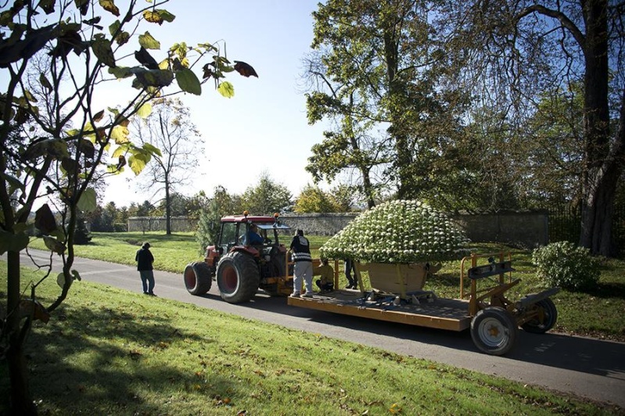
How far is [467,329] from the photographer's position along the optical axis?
381 inches

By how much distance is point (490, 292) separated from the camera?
844 centimetres

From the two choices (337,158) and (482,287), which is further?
(337,158)

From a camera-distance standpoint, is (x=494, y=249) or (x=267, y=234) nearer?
(x=267, y=234)

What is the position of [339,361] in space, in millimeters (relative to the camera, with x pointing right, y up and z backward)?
(379, -2129, -6551)

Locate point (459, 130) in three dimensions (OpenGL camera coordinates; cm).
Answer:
(511, 268, -1642)

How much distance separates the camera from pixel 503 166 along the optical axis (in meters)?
14.2

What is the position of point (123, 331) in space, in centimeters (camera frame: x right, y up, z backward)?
(-274, -180, -685)

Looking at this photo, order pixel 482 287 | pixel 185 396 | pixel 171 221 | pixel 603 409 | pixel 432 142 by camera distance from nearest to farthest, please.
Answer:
pixel 185 396
pixel 603 409
pixel 482 287
pixel 432 142
pixel 171 221

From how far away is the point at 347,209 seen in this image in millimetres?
43281

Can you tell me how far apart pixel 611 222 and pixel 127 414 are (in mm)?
14933

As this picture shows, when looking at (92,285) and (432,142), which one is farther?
(432,142)

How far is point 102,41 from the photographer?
10.1 ft

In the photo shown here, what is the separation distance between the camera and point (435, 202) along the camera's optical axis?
21922 mm

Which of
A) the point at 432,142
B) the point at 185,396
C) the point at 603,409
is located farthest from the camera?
the point at 432,142

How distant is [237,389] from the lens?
16.3 feet

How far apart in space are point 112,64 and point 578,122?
54.7ft

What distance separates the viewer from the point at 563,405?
5.60 metres

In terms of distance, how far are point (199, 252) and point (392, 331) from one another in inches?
633

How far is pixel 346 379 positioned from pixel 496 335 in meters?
3.51

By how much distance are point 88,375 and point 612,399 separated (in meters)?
6.26

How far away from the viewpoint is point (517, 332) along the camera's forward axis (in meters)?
7.73

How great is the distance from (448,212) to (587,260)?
10.7 meters
